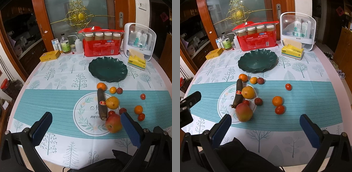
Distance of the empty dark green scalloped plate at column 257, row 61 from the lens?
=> 19.3 inches
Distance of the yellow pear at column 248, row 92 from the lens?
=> 12.2 inches
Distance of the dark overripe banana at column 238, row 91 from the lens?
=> 13.1 inches
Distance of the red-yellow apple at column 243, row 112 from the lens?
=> 9.9 inches
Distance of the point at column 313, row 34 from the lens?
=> 16.2 inches
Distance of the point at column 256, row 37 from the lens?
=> 20.0 inches
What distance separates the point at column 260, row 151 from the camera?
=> 8.3 inches
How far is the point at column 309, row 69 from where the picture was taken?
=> 16.3 inches
